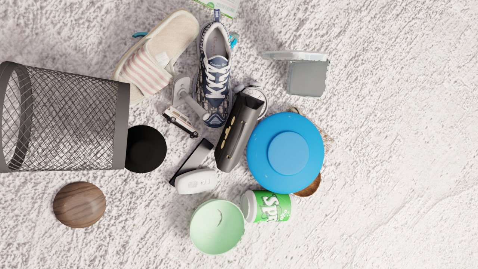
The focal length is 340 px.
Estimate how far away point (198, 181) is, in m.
0.885
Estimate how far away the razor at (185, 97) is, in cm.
81.9
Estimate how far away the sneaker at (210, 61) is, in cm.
81.4
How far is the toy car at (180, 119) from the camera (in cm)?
87.3
